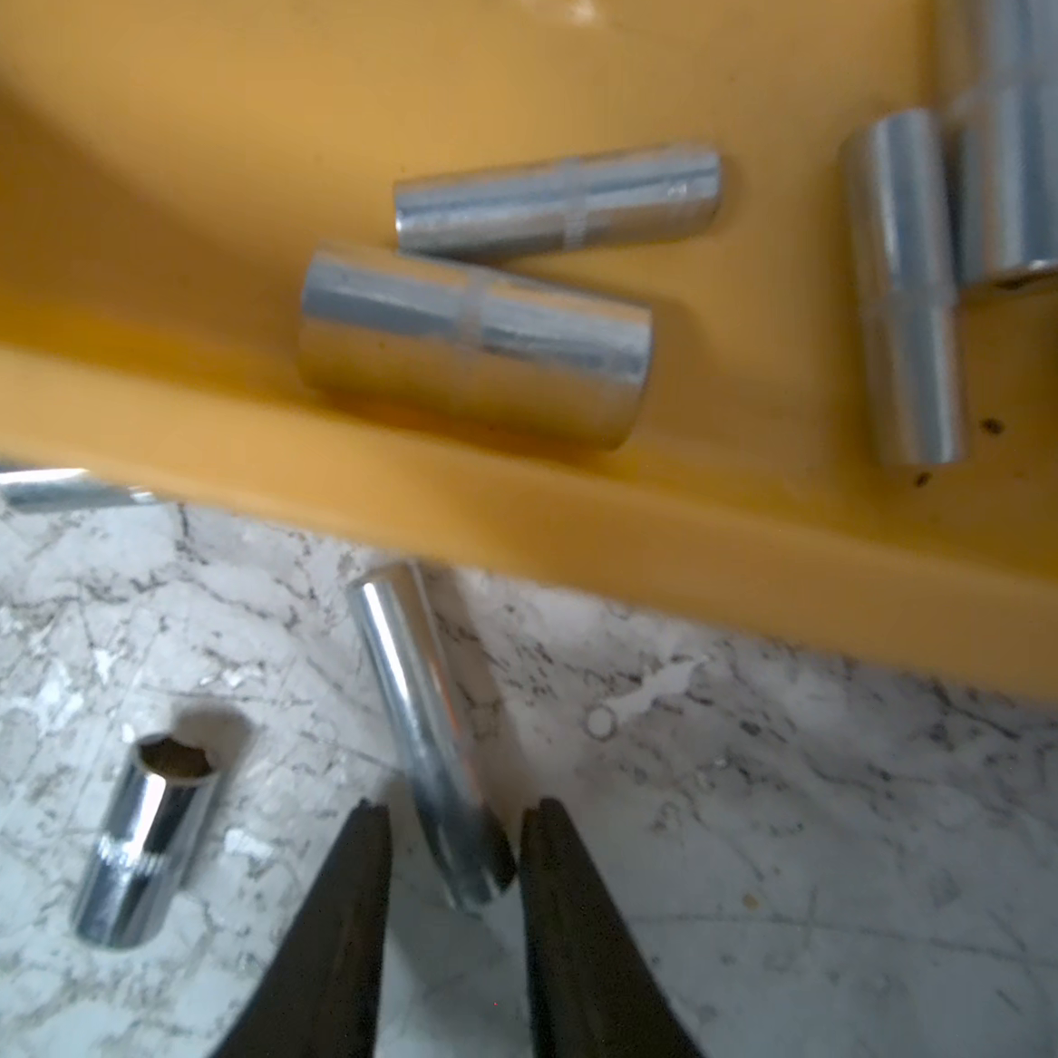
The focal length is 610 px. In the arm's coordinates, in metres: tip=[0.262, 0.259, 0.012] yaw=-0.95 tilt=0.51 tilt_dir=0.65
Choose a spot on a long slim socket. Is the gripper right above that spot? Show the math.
Long slim socket: pixel (426, 723)
Where the gripper would land: (462, 848)
Offset right in the image ~ -0.006 m
Offset up in the image ~ 0.019 m
Image right, in the arm's axes = (cos(yaw), sin(yaw)) = (cos(-0.95), sin(-0.95)) = (0.582, -0.813)
Image up, in the arm's axes = (-sin(yaw), cos(yaw)) = (0.813, 0.582)
Move = offset right * image right + offset up * image up = -0.006 * (0.582, -0.813) + 0.019 * (0.813, 0.582) = (0.012, 0.016) m
Target = tip + move = (0.262, 0.259) + (0.012, 0.016) = (0.274, 0.275) m
Distance to move = sqrt(0.012**2 + 0.016**2) = 0.02000 m
Lined up (within 0.02 m)? 0.02000 >= 0.02, so no
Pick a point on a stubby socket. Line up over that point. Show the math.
Stubby socket: pixel (150, 837)
Where the gripper would land: (462, 848)
Offset right in the image ~ -0.046 m
Offset up in the image ~ 0.004 m
Image right, in the arm's axes = (cos(yaw), sin(yaw)) = (cos(-0.95), sin(-0.95)) = (0.582, -0.813)
Image up, in the arm's axes = (-sin(yaw), cos(yaw)) = (0.813, 0.582)
Move = offset right * image right + offset up * image up = -0.046 * (0.582, -0.813) + 0.004 * (0.813, 0.582) = (-0.024, 0.040) m
Target = tip + move = (0.262, 0.259) + (-0.024, 0.040) = (0.238, 0.299) m
Distance to move = sqrt((-0.024)**2 + 0.040**2) = 0.047 m
Lined up before moving (within 0.02 m)? 0.047 >= 0.02, so no
